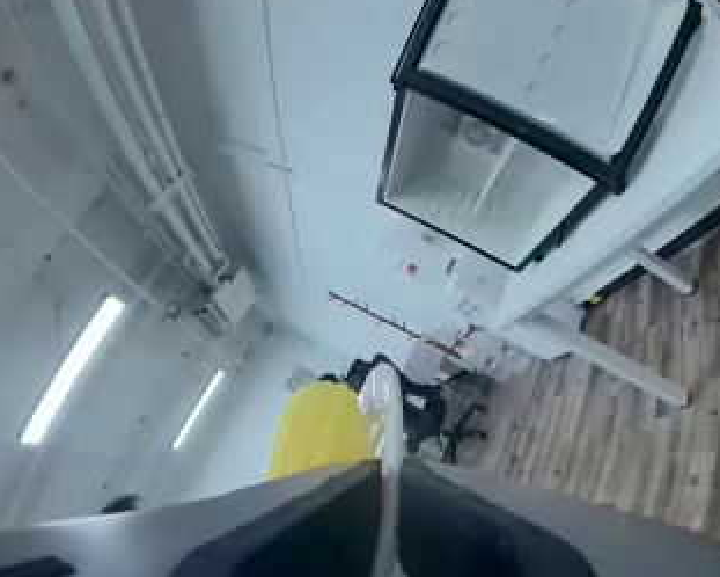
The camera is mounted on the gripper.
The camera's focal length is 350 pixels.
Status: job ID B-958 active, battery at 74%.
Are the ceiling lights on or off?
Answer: The ceiling lights are on.
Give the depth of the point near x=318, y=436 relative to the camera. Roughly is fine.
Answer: 16 cm
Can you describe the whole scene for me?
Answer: The camera looks out at an angle over a white-walled room with long lights and pipes overhead and a wood-look floor. A black-framed unit with clear panels stands on a white surface at the upper right, and a black office chair is in the background. In front, by the dark gripper parts, are a rounded yellow object and something white and shiny.
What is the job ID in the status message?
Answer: The job ID is B-958.
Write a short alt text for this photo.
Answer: A tilted view of a white room from a gripper camera, with a yellow object near the gripper and a clear-fronted, black-framed unit above.
